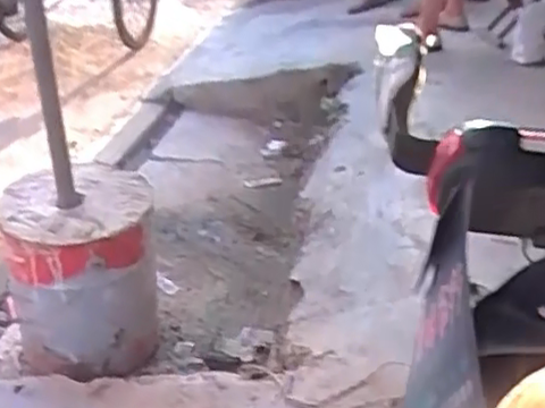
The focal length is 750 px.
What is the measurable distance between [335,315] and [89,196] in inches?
20.78

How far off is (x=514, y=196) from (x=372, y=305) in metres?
0.442

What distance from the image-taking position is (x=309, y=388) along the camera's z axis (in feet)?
3.963

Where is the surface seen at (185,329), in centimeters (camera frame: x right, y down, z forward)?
(-20.0, 28.8, 173.2)

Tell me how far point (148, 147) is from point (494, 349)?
2.306 m

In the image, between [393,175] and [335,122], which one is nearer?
[393,175]

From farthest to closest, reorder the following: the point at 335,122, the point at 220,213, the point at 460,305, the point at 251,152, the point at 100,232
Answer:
the point at 251,152 > the point at 335,122 > the point at 220,213 > the point at 100,232 > the point at 460,305

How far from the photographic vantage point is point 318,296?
147.1 centimetres

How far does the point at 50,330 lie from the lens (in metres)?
1.451

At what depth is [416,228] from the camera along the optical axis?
1.574 m

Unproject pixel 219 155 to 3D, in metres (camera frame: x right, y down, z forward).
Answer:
(-0.200, -0.183, 2.846)

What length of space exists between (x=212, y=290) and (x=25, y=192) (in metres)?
0.554

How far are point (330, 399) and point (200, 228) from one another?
3.523 ft

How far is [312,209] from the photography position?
1.937 metres

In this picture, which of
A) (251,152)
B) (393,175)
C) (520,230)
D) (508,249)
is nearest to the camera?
(520,230)

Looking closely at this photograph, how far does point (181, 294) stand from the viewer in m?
1.879

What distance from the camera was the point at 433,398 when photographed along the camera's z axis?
852mm

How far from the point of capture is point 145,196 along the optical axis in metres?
1.505

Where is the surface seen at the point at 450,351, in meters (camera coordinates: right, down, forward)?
(0.195, 0.162, 0.824)

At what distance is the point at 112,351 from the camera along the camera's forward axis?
59.52 inches

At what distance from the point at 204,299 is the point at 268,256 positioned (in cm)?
20.7

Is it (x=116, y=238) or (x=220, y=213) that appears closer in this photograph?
(x=116, y=238)

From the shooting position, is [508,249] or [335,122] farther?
[335,122]
